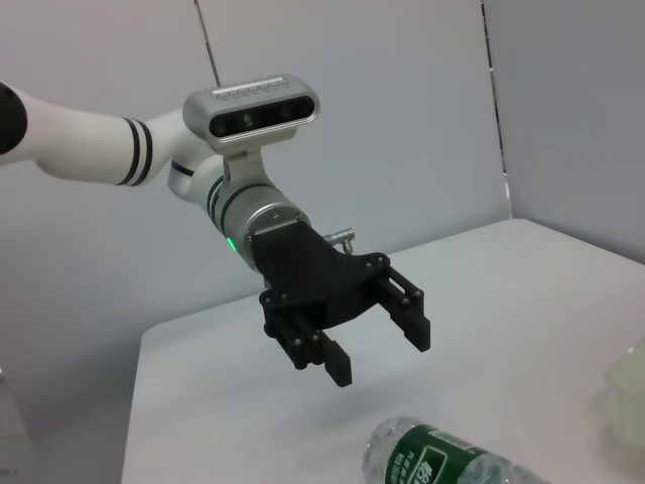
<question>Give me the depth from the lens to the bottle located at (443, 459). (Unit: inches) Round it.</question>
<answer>That's 15 inches.</answer>
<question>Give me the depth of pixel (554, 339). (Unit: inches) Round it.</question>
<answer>That's 24 inches.</answer>
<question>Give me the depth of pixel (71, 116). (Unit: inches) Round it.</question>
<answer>That's 19 inches.</answer>
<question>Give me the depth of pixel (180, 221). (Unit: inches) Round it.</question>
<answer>That's 34 inches.</answer>
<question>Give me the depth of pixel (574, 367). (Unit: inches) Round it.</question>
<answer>That's 22 inches.</answer>
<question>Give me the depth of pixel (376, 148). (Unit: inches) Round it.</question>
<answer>That's 35 inches.</answer>
